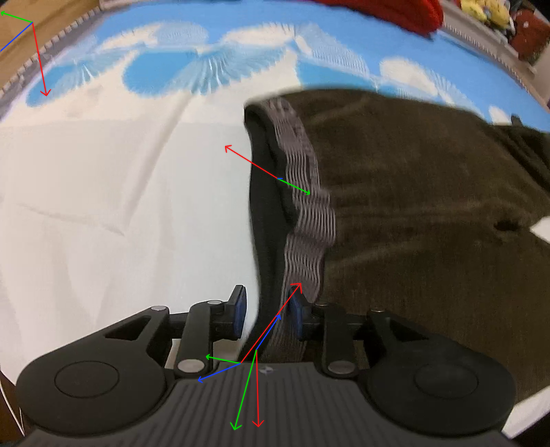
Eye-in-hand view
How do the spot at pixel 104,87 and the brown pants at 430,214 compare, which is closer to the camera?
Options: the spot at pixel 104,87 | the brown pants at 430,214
the brown pants at 430,214
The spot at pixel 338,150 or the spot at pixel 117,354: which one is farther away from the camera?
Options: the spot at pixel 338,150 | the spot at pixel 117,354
the spot at pixel 338,150
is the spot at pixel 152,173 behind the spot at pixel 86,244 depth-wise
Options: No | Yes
Yes
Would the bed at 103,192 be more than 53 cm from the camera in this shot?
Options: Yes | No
No
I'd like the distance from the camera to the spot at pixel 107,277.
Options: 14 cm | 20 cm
20 cm
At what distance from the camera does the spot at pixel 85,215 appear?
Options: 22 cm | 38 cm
22 cm
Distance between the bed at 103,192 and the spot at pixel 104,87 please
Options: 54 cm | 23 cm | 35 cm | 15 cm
23 cm
